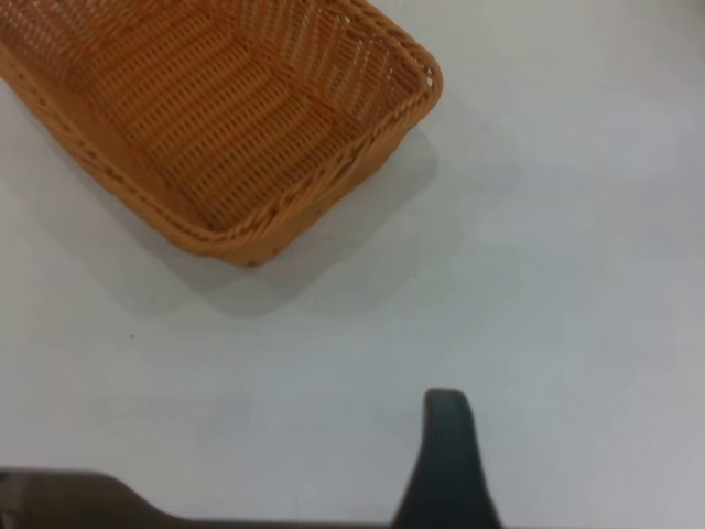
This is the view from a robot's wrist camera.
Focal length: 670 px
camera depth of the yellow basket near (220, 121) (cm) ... 49
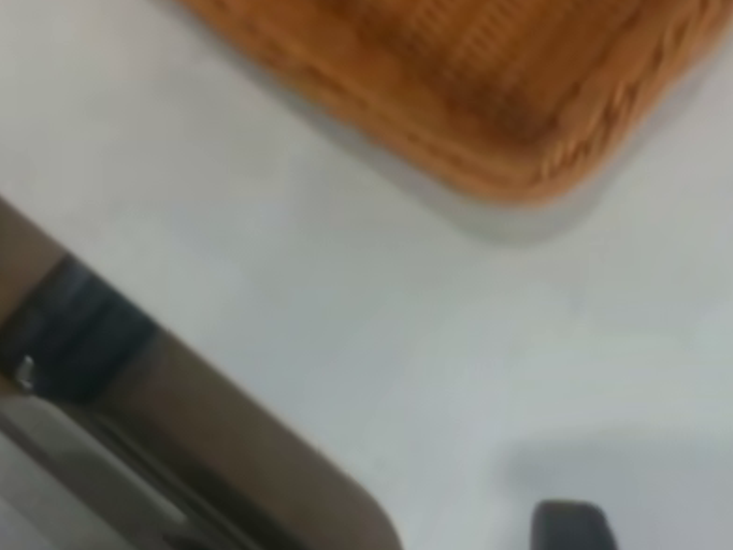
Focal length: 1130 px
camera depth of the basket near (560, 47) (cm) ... 46
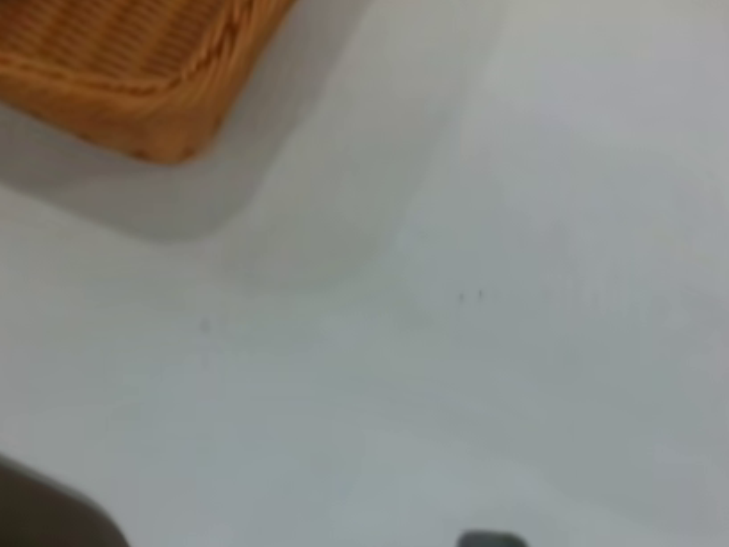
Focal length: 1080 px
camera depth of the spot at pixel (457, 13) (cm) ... 52
